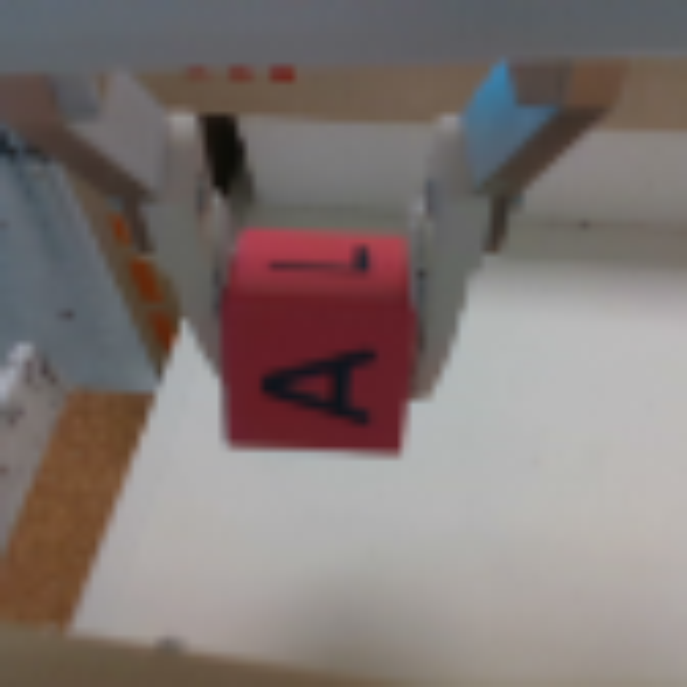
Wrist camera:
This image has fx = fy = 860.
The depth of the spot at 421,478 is 29.6 cm.
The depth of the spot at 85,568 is 36.2 cm.
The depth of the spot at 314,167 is 35.9 cm.
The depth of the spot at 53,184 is 54.9 cm.
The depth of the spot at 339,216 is 36.1 cm.
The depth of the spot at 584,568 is 27.2 cm.
